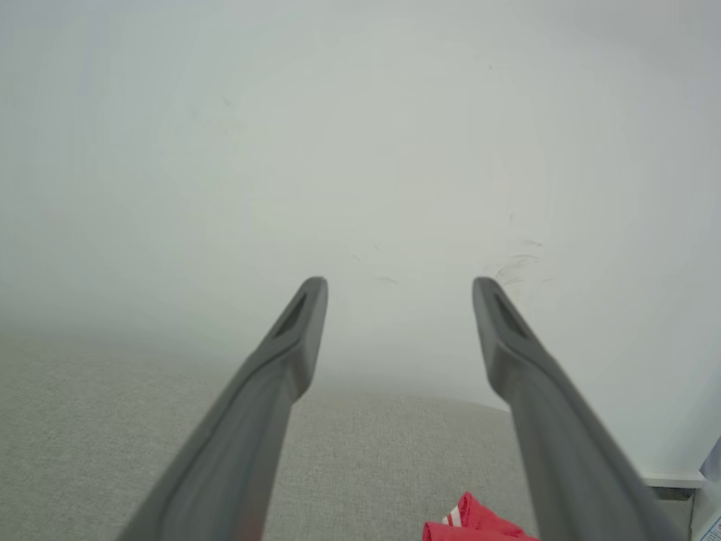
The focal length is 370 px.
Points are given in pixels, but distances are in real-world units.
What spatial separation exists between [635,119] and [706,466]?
69.8 centimetres

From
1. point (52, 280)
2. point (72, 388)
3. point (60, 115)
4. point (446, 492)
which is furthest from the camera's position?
point (52, 280)

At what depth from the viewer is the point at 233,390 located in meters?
0.07

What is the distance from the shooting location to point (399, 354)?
604 mm

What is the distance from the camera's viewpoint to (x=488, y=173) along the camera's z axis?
495mm

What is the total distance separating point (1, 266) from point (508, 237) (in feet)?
2.56

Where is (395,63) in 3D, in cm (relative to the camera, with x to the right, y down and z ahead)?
(4.4, -26.4, 45.9)

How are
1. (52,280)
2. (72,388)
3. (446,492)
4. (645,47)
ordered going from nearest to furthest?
(446,492) < (72,388) < (645,47) < (52,280)

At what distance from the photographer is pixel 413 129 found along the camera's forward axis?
0.48 meters

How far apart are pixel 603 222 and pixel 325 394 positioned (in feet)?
1.49

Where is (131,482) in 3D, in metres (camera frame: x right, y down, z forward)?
(-0.170, 0.158, 0.283)

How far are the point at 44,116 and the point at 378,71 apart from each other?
0.46 meters

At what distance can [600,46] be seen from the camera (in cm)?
42.8

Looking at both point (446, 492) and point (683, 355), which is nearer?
point (446, 492)

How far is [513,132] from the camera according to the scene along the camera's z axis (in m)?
0.47

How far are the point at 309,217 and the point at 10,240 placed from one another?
459mm

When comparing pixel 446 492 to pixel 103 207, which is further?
pixel 103 207

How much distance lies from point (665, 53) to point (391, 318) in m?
0.52

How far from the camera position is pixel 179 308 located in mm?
601

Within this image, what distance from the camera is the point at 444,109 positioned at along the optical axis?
18.58 inches

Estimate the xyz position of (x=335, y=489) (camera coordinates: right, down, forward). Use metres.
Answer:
(-0.020, 0.178, 0.299)

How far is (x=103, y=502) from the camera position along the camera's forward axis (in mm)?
265

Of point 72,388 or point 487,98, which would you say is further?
point 487,98
